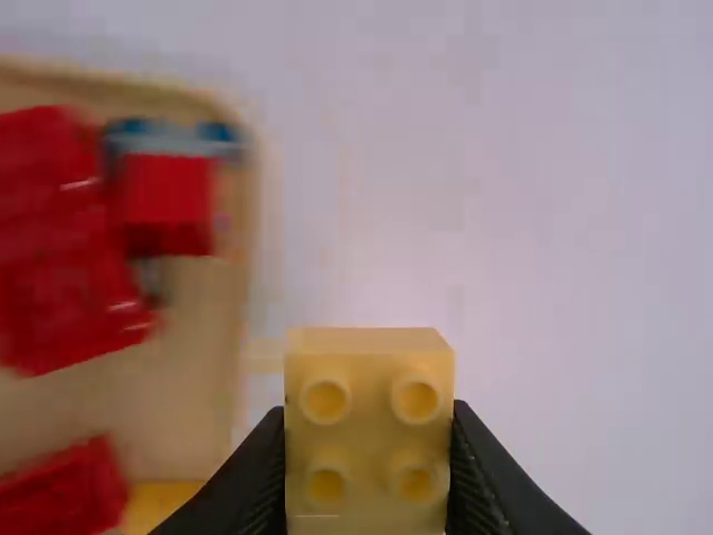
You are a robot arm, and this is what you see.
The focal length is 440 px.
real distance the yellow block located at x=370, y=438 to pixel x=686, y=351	24.6 cm
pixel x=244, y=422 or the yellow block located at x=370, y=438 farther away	pixel x=244, y=422
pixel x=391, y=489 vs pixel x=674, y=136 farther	pixel x=674, y=136
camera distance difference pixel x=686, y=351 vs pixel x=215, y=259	4.6 cm
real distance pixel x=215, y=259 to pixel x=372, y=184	8.0 cm
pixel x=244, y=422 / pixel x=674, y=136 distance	27.2 cm
